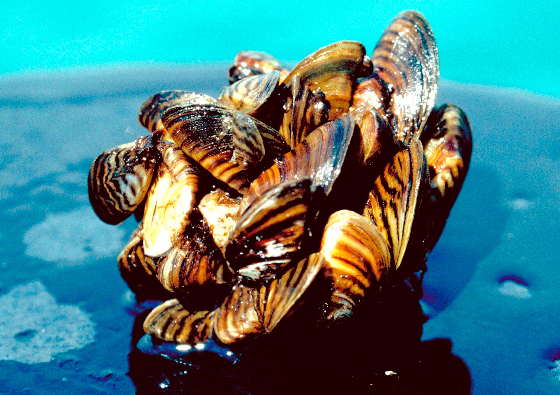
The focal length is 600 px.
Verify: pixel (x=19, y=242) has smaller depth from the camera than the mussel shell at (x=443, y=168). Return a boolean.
false
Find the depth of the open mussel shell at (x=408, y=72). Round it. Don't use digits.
eleven centimetres
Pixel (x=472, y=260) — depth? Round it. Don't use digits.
eleven centimetres
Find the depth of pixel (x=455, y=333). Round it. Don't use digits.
ten centimetres
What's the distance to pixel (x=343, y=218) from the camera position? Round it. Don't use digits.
nine centimetres
